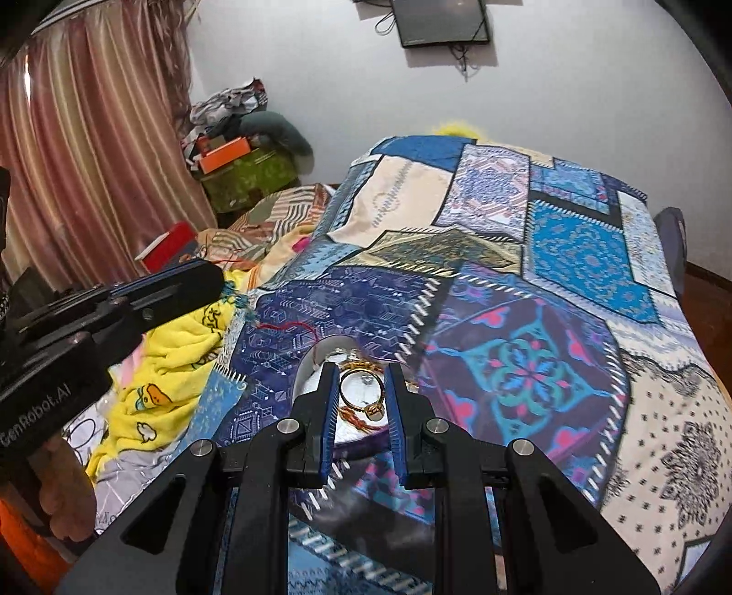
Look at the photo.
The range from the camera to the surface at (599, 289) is 30.1 centimeters.
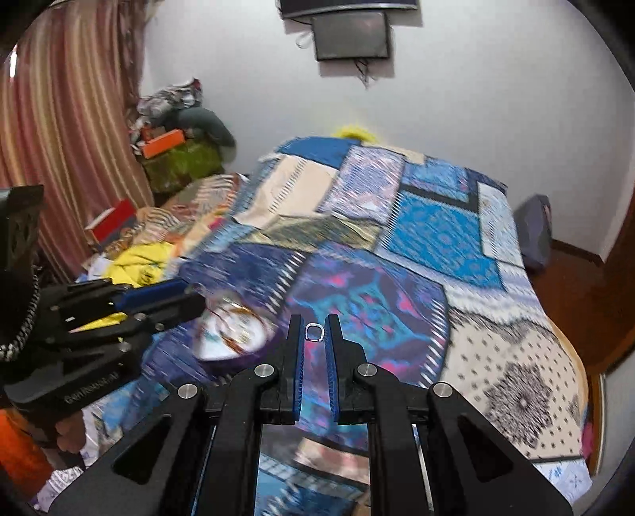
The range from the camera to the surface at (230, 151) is 162.7 centimeters.
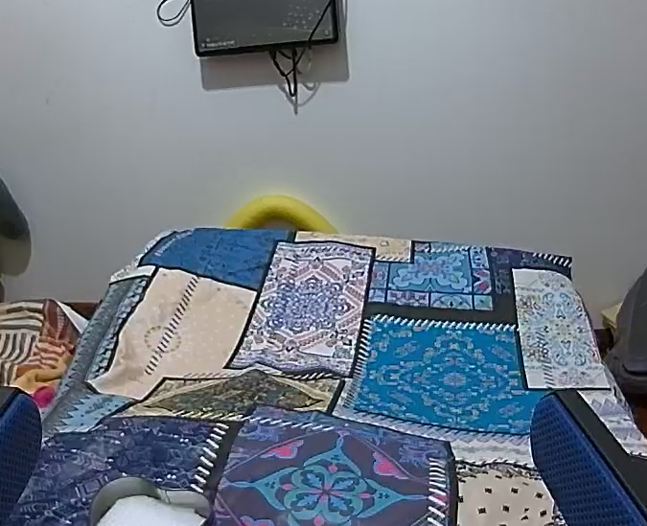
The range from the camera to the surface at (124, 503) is 43.0 centimeters.
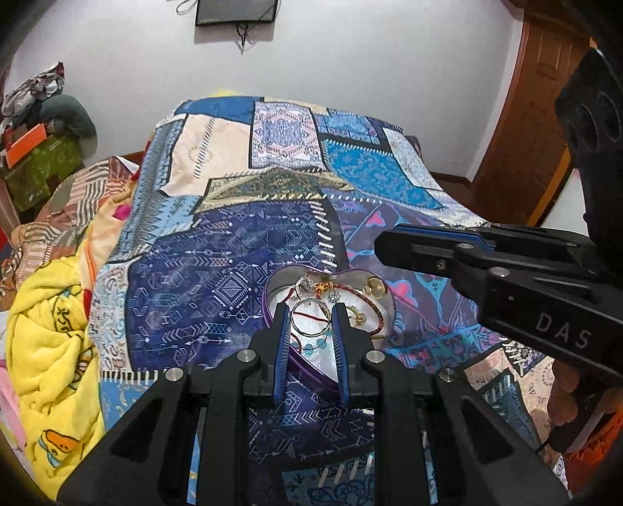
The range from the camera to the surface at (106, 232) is 28.9 centimeters.
